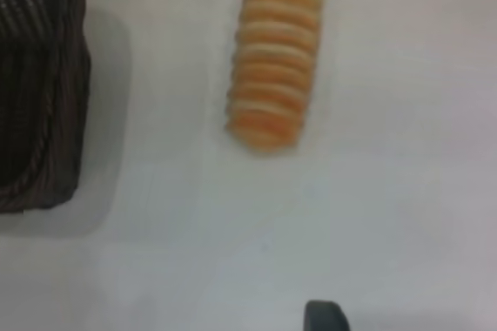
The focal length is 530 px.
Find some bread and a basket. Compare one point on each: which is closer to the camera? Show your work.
Bread: pixel (275, 57), depth ≈ 38.7 cm
Basket: pixel (16, 61), depth ≈ 43.9 cm
Depths: 38.7 < 43.9
Answer: bread
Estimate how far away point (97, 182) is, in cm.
42.7
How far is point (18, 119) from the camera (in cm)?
43.3
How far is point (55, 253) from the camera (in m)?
0.418
